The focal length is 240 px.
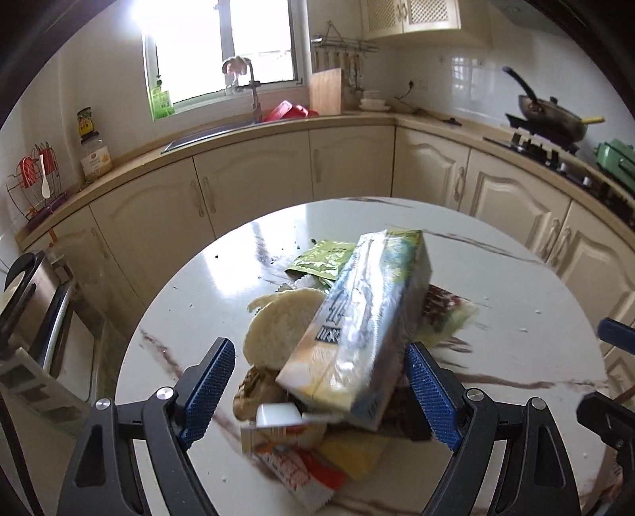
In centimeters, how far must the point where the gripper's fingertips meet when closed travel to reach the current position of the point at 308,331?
0.9

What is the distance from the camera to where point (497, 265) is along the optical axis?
0.27 meters

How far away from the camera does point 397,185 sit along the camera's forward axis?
3.658 ft

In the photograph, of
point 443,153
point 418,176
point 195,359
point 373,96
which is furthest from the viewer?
point 373,96

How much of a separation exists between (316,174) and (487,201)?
651 mm

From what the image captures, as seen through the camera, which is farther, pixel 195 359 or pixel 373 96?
pixel 373 96

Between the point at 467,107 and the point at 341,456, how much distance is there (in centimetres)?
162.2

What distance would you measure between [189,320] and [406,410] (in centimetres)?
22.1

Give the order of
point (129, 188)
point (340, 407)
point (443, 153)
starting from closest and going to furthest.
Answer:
point (340, 407) < point (129, 188) < point (443, 153)

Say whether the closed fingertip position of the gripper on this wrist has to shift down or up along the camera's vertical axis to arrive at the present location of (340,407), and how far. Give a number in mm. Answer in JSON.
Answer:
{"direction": "down", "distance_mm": 21}

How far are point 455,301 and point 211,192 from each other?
842mm

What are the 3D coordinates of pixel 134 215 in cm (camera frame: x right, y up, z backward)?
(-63.6, 21.4, -67.7)

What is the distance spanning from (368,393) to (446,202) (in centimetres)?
98.8

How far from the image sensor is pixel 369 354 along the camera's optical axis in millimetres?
109

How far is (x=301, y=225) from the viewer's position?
0.36m

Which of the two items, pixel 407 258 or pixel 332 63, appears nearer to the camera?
pixel 407 258

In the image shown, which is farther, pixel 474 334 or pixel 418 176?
pixel 418 176

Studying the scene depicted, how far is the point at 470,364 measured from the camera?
0.18 meters

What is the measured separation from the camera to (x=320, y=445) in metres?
0.13

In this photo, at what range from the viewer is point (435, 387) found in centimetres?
7.8

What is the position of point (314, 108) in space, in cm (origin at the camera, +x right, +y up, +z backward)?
(-2.3, 85.9, -106.5)

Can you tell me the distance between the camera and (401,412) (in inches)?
4.86

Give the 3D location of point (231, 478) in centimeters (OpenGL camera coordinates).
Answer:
(-6.1, -14.1, -12.6)

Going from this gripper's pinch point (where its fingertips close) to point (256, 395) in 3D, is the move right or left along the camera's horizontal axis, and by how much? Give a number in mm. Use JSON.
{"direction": "left", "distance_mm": 38}

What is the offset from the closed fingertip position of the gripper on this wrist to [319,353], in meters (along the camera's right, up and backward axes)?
(0.001, -0.003, 0.010)

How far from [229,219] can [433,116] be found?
138.7 centimetres

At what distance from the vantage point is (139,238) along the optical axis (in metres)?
0.73
